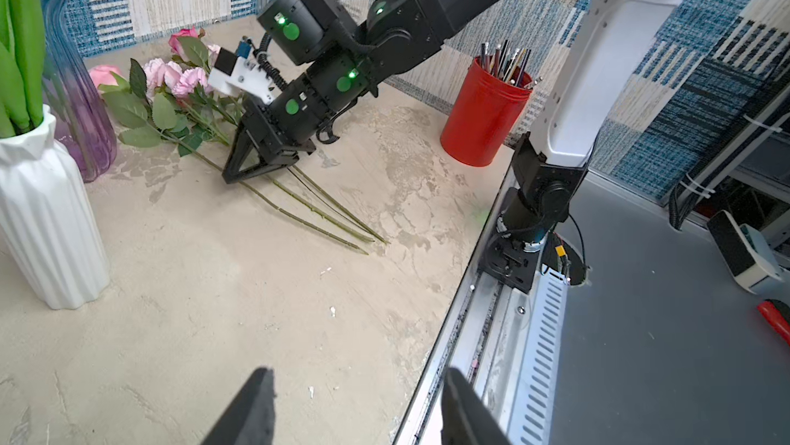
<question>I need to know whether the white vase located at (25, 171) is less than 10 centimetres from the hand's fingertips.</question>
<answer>no</answer>
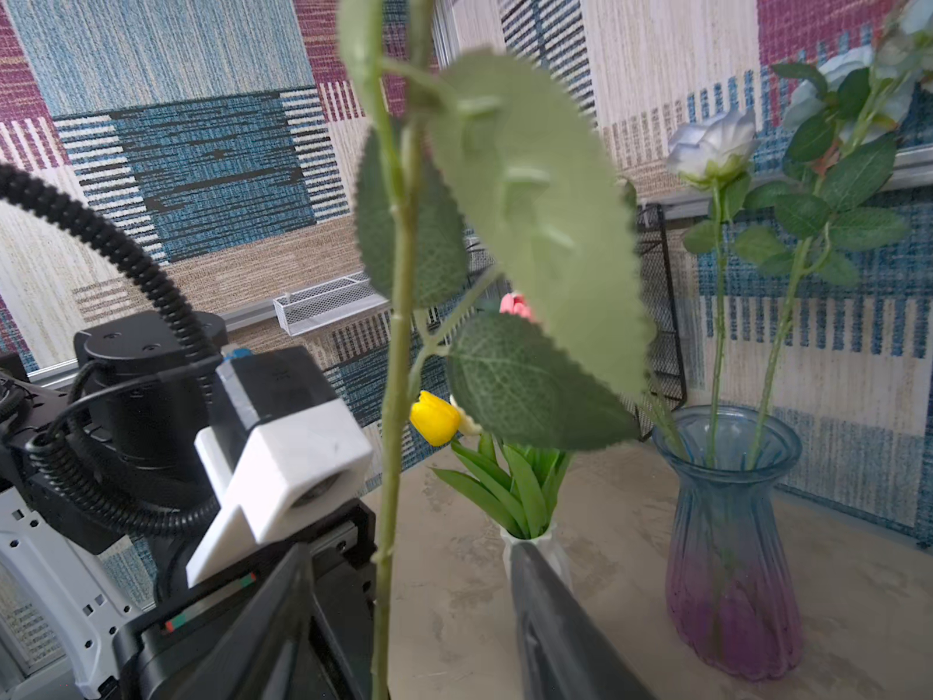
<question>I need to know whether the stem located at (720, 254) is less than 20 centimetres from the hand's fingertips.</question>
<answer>no</answer>
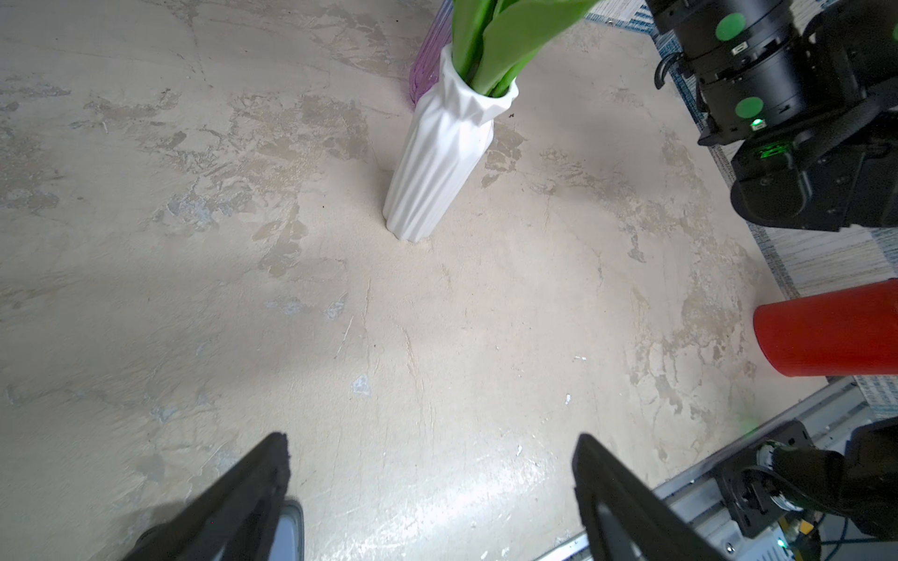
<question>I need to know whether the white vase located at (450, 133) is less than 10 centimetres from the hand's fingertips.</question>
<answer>no</answer>
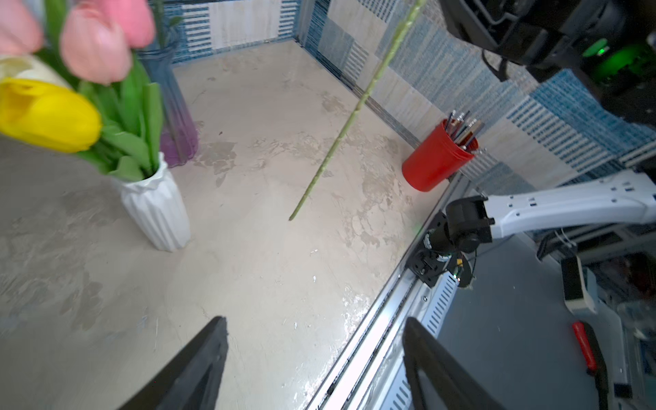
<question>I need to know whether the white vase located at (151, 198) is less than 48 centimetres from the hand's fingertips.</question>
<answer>yes</answer>
